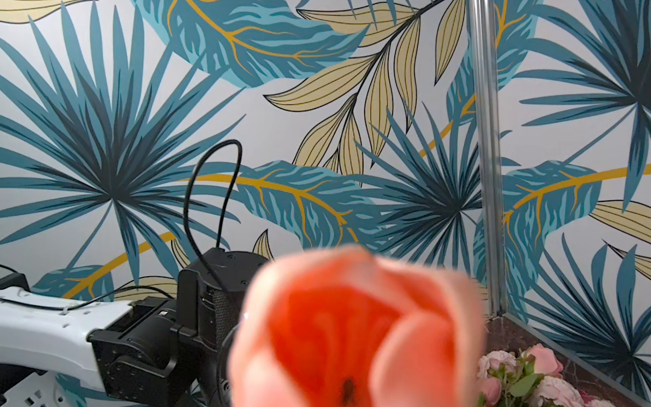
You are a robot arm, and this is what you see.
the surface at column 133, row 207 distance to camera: 65.8 centimetres
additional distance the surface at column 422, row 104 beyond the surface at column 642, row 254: 21.4 centimetres
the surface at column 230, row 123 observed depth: 67.4 centimetres
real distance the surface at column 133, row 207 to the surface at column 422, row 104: 59.2 centimetres
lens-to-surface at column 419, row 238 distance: 83.3 centimetres
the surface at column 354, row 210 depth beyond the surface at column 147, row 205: 11.0 centimetres
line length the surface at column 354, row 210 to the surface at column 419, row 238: 17.9 centimetres
